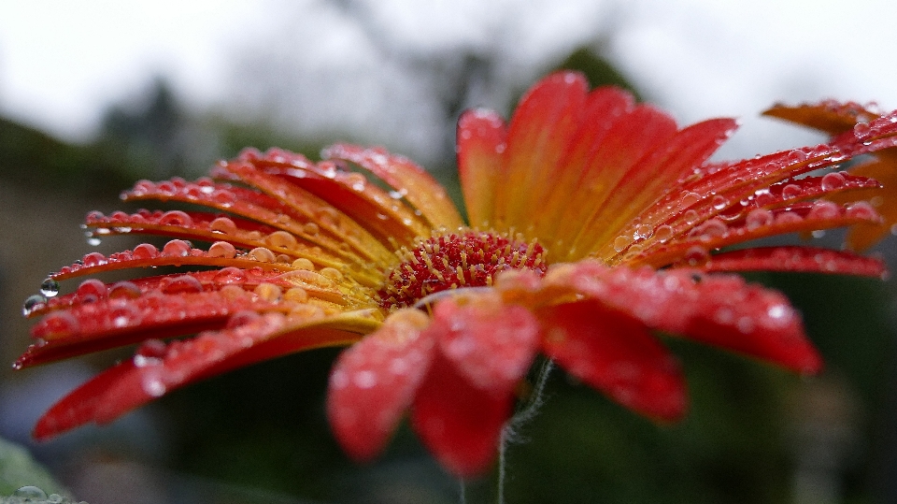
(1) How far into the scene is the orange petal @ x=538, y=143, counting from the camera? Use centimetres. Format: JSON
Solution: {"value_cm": 8.5}
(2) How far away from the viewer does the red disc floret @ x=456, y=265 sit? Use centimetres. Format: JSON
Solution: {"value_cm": 8.1}
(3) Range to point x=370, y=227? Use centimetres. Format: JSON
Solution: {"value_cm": 8.6}
